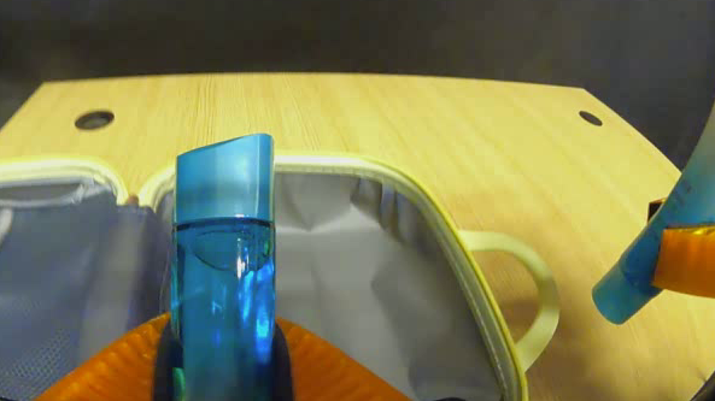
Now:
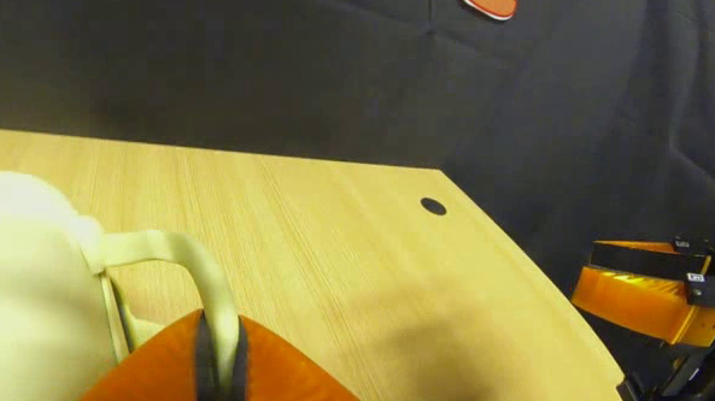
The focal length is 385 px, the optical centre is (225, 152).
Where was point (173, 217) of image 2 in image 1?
[388, 136]
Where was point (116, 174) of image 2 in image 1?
[319, 104]
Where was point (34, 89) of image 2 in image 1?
[219, 29]
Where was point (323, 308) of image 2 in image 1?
[546, 208]
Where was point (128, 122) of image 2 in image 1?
[317, 55]
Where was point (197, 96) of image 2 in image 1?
[381, 25]
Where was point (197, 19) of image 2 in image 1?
out of view
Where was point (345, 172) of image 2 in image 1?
[513, 95]
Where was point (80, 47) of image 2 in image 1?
out of view
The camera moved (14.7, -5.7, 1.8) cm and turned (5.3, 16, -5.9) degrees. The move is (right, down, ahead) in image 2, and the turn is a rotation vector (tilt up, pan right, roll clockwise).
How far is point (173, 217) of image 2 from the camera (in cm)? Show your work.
In image 1: (388, 136)
Lens distortion: too large to triangulate
Depth by eye ≈ 49.8 cm
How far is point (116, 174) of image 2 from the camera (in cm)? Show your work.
In image 1: (319, 104)
Lens distortion: too large to triangulate
Depth by eye ≈ 55.6 cm
